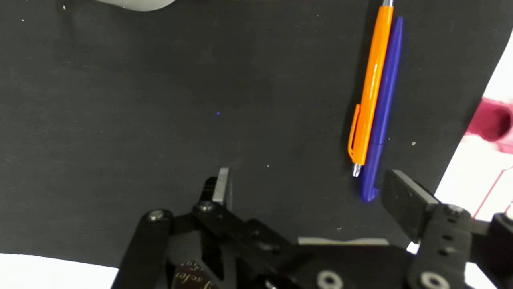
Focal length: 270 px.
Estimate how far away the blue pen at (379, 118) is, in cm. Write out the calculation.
Physical size ≈ 13.9 cm
Opposite edges: (366, 201), (396, 18)
Apparent size = √((396 − 366)² + (201 − 18)²) = 185 px
Depth = focal length × physical size / apparent size = 270 × 13.9 / 185 = 20.3 cm
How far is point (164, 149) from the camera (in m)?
0.223
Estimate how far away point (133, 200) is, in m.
0.239
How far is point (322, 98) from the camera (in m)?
0.207
